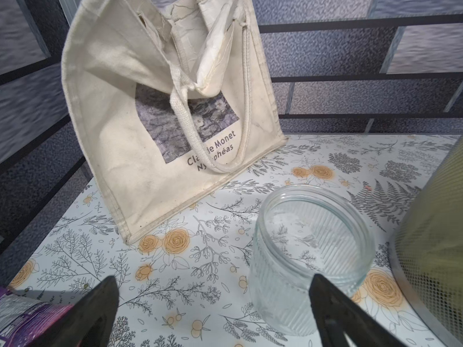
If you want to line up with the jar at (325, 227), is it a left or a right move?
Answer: Right.
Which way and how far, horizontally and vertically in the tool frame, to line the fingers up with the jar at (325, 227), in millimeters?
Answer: 102 millimeters to the right / 32 millimeters down.
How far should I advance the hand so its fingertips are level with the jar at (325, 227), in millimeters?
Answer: 73 millimeters.
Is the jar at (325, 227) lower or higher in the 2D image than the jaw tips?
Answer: Higher.
